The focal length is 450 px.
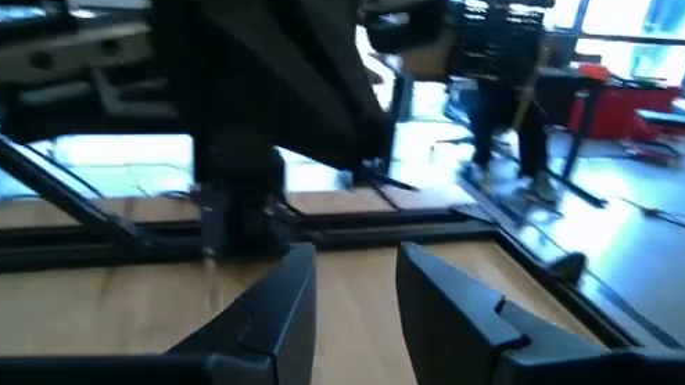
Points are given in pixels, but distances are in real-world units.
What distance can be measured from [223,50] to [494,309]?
4.10 inches

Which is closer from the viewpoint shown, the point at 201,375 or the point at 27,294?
the point at 201,375

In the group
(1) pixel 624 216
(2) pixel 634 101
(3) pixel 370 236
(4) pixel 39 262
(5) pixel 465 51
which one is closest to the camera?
(4) pixel 39 262

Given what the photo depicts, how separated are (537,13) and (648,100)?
7.969 ft

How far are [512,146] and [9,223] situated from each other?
3.153 m

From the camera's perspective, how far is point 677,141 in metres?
4.248

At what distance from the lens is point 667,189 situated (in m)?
3.393

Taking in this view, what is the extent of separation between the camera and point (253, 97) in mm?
134

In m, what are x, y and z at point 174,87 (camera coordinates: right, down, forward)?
(-0.055, -0.034, 0.143)

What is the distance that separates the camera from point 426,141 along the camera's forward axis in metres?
3.623

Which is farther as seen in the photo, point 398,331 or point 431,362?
point 398,331

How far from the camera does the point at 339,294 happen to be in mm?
536

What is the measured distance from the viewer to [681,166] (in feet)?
12.734

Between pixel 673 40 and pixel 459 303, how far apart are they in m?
5.471

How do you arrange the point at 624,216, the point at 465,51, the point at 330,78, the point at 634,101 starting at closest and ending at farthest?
the point at 330,78, the point at 465,51, the point at 624,216, the point at 634,101

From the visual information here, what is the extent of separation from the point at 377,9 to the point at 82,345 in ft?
1.372

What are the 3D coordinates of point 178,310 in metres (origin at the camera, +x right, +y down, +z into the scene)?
(-0.177, 0.128, 0.478)

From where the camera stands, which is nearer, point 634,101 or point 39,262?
point 39,262

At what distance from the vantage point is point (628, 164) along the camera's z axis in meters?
3.818

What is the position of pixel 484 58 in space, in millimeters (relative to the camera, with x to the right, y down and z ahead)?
(715, -677, 2291)

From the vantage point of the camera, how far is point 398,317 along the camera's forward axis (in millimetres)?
512

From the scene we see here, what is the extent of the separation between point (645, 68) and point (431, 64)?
3.335m

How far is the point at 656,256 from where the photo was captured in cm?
248.7
